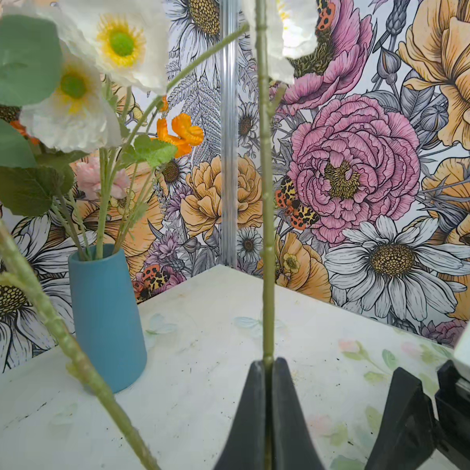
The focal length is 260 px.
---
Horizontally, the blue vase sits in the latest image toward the left.
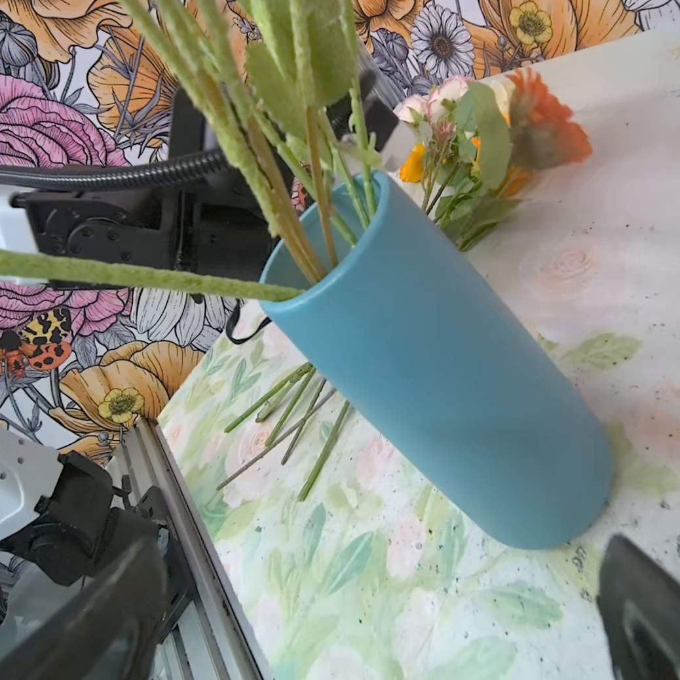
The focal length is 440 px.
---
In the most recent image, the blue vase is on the right.
